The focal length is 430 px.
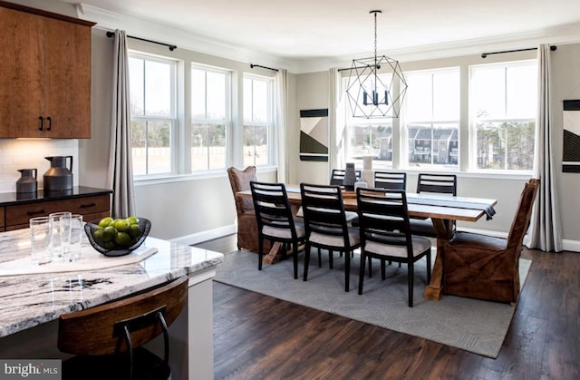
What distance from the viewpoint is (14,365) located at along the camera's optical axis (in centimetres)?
136

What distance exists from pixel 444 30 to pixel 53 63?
168 inches

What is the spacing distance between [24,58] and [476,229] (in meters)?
5.58

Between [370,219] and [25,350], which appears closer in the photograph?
[25,350]

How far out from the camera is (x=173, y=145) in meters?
5.48

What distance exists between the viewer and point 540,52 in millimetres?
5191

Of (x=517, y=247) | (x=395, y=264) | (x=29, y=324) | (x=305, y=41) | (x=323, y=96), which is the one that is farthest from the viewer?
(x=323, y=96)

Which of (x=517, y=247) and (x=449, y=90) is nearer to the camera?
(x=517, y=247)

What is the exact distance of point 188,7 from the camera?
169 inches

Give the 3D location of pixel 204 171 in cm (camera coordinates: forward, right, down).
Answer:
(583, -117, -25)

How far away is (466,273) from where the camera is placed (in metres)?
3.59

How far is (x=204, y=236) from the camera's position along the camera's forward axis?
19.0ft

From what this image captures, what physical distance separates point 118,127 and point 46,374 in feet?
11.7

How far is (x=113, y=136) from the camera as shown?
449 centimetres

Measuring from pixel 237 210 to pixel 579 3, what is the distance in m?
4.13

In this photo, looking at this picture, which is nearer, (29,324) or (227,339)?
(29,324)

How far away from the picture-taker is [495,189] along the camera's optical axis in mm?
5703

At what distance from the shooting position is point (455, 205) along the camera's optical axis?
388 cm

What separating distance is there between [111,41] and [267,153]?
308 centimetres

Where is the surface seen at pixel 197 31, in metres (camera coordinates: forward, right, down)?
(5.24, -1.14, -1.95)

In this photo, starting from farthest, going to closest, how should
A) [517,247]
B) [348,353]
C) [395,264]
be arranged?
[395,264] → [517,247] → [348,353]

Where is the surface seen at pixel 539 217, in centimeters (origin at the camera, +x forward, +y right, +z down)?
(523, 306, 33)

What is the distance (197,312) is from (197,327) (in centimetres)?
6
